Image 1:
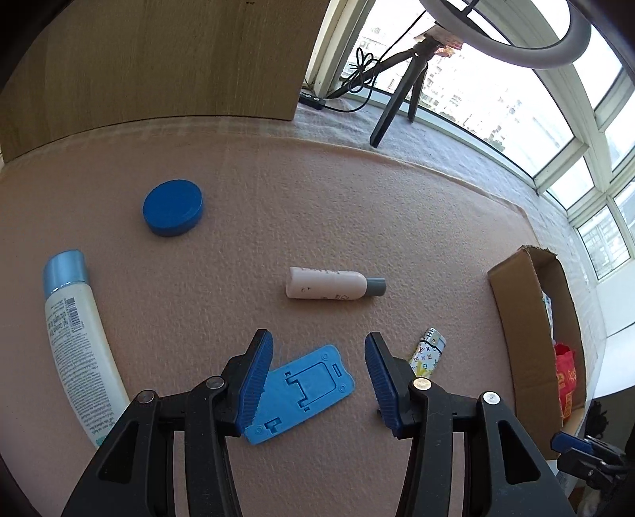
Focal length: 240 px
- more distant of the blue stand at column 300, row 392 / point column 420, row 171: point column 420, row 171
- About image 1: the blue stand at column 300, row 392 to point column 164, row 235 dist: 14.5 cm
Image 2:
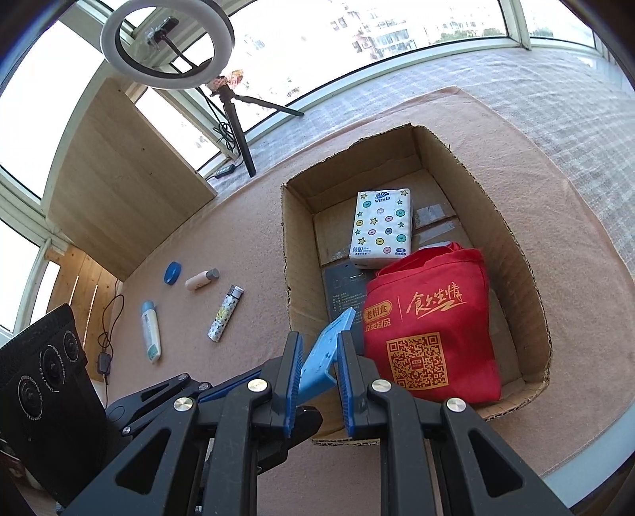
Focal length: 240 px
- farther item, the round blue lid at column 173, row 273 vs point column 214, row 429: the round blue lid at column 173, row 273
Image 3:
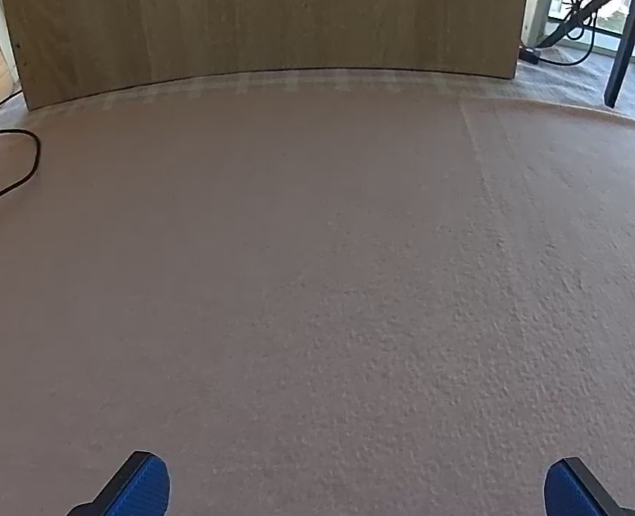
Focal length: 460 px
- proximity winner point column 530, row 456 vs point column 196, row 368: point column 530, row 456
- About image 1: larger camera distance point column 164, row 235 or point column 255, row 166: point column 255, row 166
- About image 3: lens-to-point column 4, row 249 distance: 31.1 cm
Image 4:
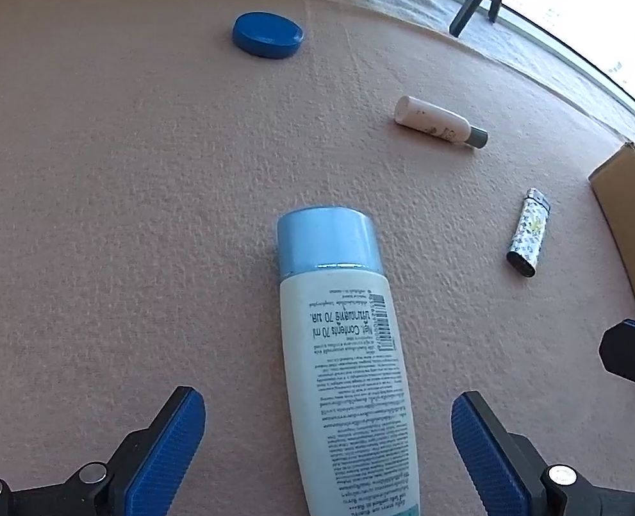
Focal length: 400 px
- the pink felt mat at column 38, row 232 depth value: 14.2 cm
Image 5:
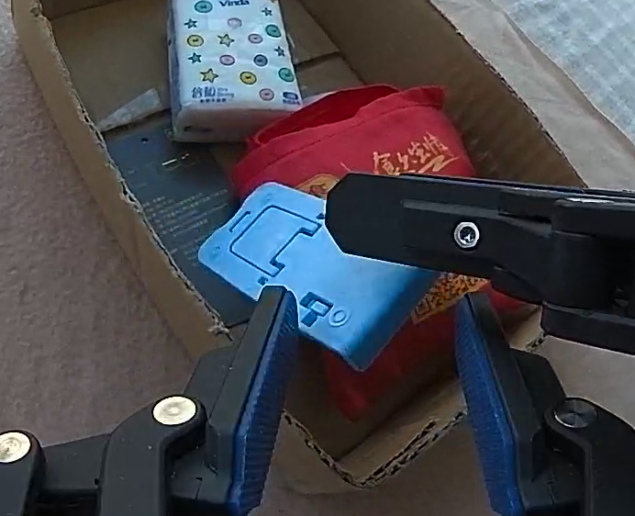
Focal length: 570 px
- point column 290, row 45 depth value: 28.9 cm
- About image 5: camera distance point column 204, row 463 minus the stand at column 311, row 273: -5.1 cm
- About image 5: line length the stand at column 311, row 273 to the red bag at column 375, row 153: 9.7 cm
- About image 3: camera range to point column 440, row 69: 43.5 cm
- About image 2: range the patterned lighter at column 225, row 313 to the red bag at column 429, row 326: 25.8 cm
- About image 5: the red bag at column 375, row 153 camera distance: 21.5 cm
